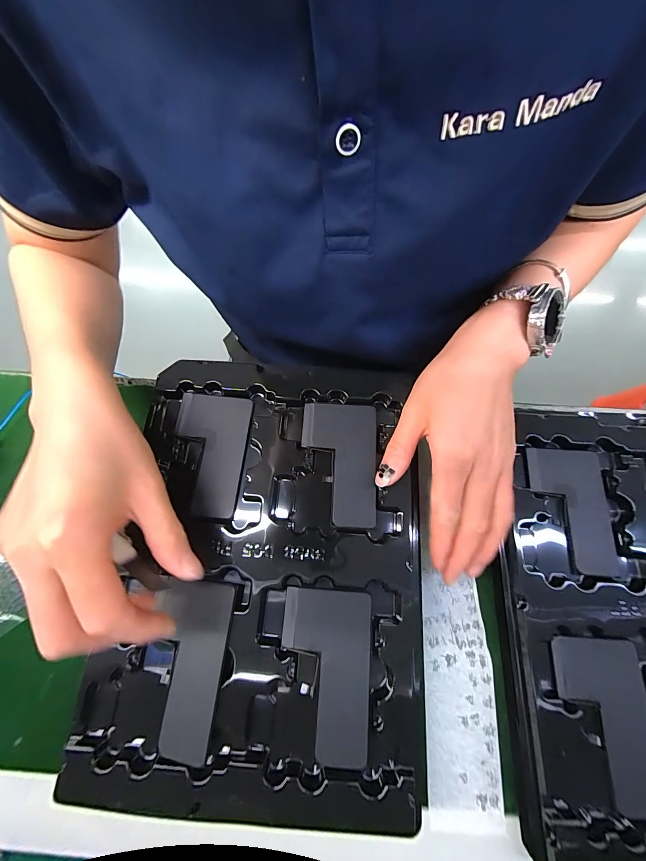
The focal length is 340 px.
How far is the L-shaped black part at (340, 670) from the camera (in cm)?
21.8
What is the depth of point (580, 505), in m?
0.260
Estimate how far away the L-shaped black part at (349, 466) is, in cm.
26.1
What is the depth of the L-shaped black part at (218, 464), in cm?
26.2
